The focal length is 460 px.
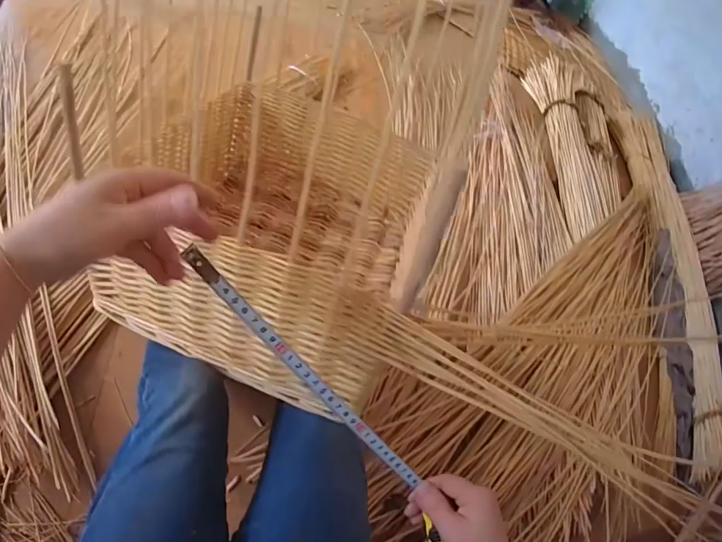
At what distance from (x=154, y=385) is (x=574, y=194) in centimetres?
159.4

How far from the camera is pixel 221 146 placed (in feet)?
2.880

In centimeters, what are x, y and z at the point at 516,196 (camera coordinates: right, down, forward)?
(53.2, -22.6, 145.3)

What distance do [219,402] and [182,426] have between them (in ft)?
0.237

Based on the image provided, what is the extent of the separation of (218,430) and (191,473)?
0.085 metres

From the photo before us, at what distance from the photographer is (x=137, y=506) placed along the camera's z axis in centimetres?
40.6

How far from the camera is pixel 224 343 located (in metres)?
0.548

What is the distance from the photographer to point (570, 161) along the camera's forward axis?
1.688 metres

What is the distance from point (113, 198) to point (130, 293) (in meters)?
0.342

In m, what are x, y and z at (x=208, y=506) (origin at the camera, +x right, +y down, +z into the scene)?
(-0.159, 0.285, 0.466)

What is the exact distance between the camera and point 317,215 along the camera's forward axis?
88.4cm

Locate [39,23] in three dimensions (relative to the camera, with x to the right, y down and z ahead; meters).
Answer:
(-1.174, -0.941, 1.206)

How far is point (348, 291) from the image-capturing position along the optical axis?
0.457 metres

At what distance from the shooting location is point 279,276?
46.6 centimetres

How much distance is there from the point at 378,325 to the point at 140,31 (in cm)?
153.9

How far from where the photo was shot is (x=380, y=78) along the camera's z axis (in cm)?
161.0

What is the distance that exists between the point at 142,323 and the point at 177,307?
8.8 centimetres

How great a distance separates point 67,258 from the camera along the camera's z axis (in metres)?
0.234
